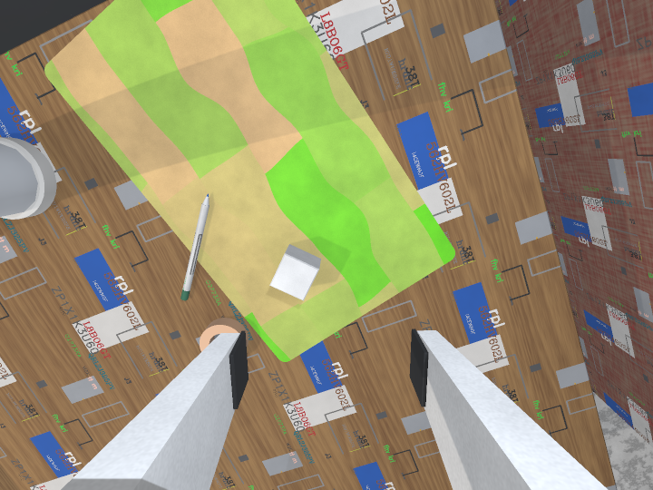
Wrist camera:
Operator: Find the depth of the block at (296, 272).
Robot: 0.382 m
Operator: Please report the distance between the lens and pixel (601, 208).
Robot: 0.656 m
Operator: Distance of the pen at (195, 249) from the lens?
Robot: 0.413 m
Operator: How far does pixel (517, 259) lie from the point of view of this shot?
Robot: 0.413 m
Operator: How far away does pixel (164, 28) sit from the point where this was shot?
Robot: 0.363 m
